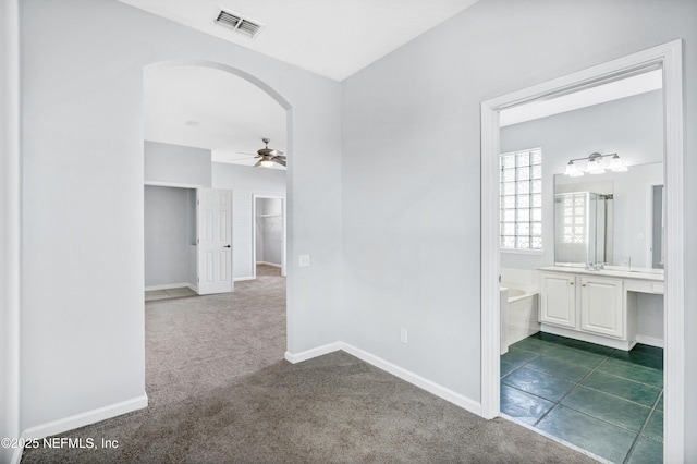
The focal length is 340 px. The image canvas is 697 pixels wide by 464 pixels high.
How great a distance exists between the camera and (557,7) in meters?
1.97

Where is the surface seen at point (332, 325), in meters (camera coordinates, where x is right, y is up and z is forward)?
(-0.17, -0.98, 3.56)

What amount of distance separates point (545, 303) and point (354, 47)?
367 centimetres

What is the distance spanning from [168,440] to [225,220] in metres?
5.25

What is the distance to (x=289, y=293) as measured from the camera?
11.0 ft

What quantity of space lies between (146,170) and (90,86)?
430 centimetres

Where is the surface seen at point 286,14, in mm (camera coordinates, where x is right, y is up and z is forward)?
(-457, 1612, 2498)

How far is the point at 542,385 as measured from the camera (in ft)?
9.27

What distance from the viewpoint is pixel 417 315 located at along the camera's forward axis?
2.83m

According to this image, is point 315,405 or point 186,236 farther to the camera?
point 186,236

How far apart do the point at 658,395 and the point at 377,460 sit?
7.66 feet

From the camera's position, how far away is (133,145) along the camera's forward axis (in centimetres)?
240

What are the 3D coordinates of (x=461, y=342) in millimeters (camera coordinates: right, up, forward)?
(838, -822, 2504)

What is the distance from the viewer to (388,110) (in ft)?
10.0

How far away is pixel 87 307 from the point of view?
7.33ft

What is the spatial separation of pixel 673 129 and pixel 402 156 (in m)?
1.72

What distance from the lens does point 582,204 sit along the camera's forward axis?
413cm

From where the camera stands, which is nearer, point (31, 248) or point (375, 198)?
point (31, 248)

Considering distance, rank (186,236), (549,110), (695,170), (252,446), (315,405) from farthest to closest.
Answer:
1. (186,236)
2. (549,110)
3. (315,405)
4. (252,446)
5. (695,170)

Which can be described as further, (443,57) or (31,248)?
(443,57)

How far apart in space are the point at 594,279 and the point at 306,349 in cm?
327

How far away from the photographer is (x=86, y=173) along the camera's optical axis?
2225 millimetres

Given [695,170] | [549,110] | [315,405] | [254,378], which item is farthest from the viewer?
[549,110]
